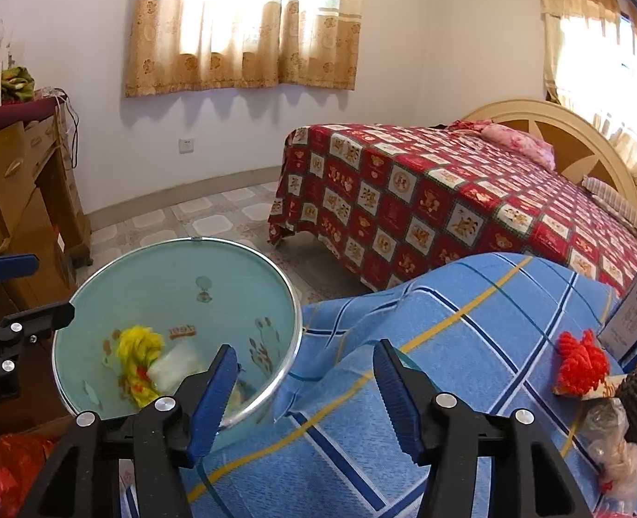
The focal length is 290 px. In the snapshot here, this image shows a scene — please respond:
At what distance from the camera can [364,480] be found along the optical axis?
0.365 ft

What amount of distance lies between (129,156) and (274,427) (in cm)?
162.0

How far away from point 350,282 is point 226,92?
128.2cm

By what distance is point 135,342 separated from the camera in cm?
25.3

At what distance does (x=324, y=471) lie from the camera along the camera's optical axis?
0.389 feet

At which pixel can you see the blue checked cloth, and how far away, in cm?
(360, 443), 12.9 cm

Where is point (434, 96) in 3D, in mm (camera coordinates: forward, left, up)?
(2294, -1141, 1579)

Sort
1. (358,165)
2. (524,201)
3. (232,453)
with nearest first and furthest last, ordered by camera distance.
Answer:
(232,453) < (524,201) < (358,165)

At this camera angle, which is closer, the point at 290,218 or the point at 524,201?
the point at 524,201

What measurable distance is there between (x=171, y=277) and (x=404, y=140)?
0.860m

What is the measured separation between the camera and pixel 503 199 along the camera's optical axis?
1.875 feet

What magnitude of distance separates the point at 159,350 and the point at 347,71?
6.907 feet

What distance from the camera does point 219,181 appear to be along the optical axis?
5.626 ft

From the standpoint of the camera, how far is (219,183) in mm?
1721

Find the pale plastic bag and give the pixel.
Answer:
[176, 366]

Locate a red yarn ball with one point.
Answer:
(582, 363)

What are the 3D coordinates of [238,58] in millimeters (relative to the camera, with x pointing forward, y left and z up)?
(1236, 413, 1099)

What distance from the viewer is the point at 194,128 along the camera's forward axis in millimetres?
1421

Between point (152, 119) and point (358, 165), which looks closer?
point (358, 165)

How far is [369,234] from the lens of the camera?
0.862m
